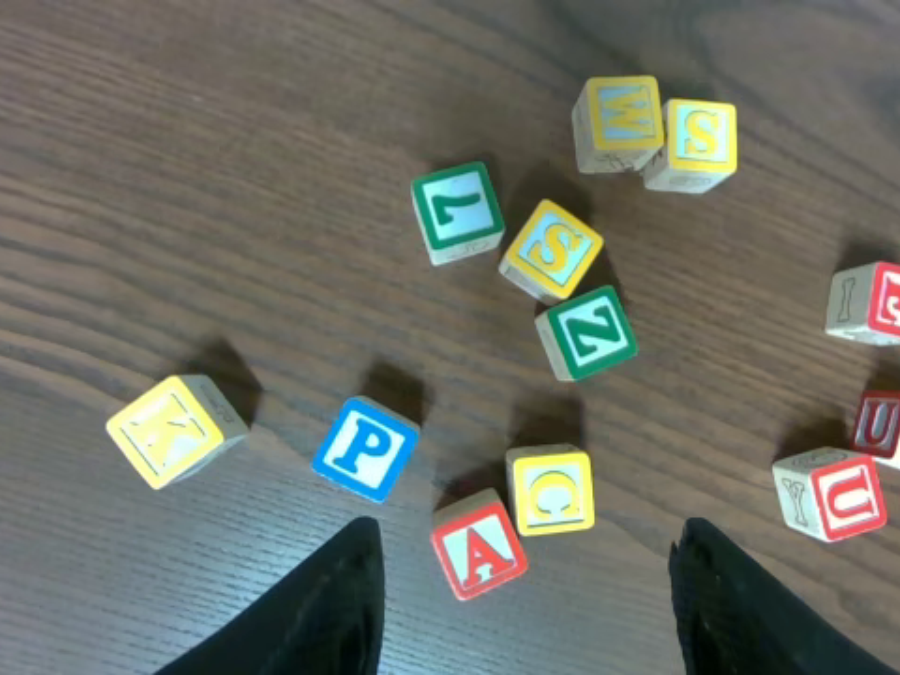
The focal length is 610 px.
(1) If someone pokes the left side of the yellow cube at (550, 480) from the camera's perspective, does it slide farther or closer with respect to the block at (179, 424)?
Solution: farther
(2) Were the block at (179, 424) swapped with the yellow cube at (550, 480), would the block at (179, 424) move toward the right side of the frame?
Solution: yes
